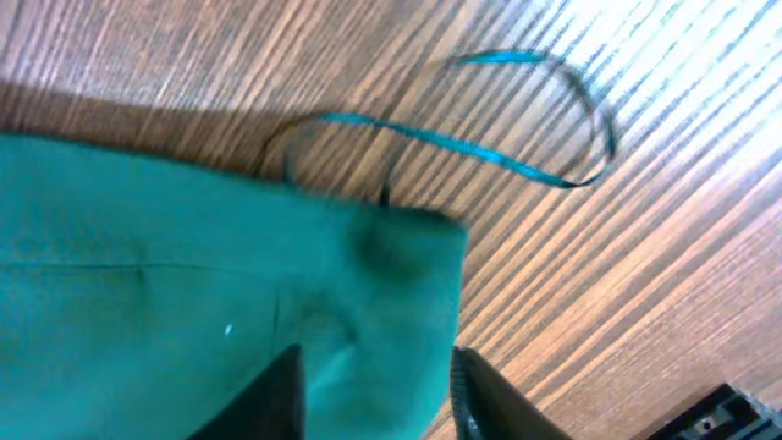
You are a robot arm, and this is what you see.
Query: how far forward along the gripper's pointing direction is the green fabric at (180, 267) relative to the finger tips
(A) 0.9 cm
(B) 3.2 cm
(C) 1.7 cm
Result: (B) 3.2 cm
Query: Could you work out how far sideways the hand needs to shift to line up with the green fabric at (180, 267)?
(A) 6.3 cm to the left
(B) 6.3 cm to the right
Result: (A) 6.3 cm to the left
